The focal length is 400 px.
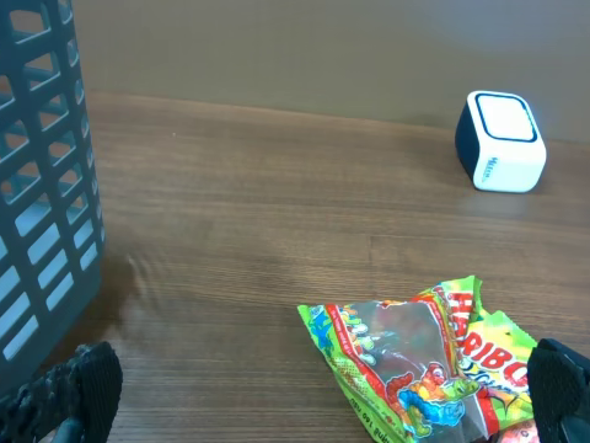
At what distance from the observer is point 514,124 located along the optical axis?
19.04 inches

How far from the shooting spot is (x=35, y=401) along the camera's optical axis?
0.239 feet

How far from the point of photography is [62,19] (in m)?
0.221

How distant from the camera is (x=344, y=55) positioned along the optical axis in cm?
56.8

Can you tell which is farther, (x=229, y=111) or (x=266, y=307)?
(x=229, y=111)

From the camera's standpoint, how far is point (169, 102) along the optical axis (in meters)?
0.612

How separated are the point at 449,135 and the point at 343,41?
213mm

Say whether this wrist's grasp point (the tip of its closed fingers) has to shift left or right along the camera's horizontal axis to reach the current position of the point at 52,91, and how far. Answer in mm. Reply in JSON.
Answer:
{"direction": "left", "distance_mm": 136}

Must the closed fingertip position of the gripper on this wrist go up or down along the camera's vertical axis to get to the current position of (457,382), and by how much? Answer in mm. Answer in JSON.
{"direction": "down", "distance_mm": 67}

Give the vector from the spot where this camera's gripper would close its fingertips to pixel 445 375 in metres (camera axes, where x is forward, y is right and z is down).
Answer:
(0.153, 0.090, 0.065)

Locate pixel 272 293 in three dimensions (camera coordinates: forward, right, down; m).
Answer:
(0.348, -0.019, 0.062)

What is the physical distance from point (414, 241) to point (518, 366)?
0.170 meters

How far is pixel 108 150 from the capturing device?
0.501 metres

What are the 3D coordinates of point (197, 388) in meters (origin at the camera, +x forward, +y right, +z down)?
(0.281, -0.067, 0.115)

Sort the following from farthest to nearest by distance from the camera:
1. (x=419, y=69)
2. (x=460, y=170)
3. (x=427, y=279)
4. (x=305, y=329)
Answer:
1. (x=419, y=69)
2. (x=460, y=170)
3. (x=427, y=279)
4. (x=305, y=329)

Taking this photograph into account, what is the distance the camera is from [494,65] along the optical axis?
560 mm

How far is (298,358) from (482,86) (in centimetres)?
50.2

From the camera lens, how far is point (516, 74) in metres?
0.565

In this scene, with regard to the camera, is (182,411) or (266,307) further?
(266,307)

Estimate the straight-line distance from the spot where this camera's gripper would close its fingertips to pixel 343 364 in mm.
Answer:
185

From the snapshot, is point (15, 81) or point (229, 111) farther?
point (229, 111)

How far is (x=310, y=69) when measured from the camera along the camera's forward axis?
23.01 inches

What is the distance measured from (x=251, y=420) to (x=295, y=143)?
37.1cm

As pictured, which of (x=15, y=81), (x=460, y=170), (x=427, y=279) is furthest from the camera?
(x=460, y=170)

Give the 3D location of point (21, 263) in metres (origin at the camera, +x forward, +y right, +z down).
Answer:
(0.229, -0.149, 0.023)

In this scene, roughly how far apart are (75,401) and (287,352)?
0.235 m

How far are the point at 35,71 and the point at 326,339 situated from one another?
0.769ft
